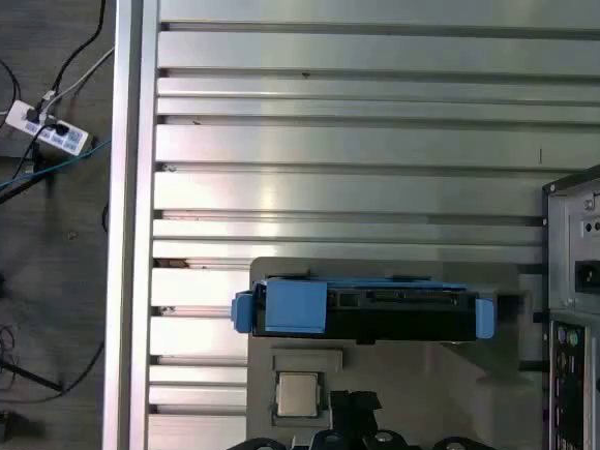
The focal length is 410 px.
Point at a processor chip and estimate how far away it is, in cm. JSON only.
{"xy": [298, 395], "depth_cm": 31.8}
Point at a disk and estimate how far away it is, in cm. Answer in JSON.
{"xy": [364, 311], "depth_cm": 18.2}
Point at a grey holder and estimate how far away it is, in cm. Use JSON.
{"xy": [430, 378], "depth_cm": 32.8}
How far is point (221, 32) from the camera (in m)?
0.347
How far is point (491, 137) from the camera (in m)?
0.343
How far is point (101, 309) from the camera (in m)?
1.171
